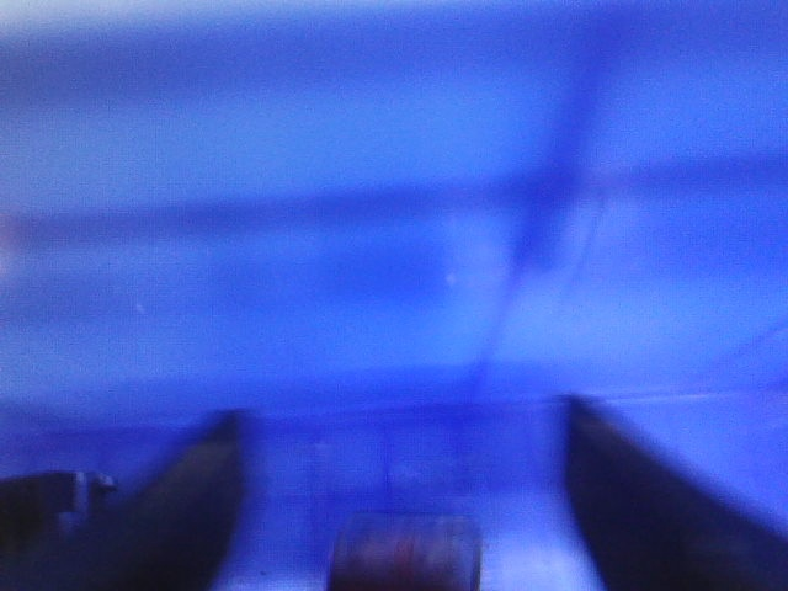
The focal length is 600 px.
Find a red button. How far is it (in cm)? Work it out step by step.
Pixel: (406, 552)
Opposite edges: (333, 551), (480, 551)
Apparent size = 480 - 333 = 147 px
Real size ~ 3.9 cm
Distance from the camera = focal length * real size / apparent size = 600 * 3.9 / 147 = 15.9 cm
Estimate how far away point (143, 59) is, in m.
0.046
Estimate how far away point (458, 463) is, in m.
0.169
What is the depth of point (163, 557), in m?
0.082
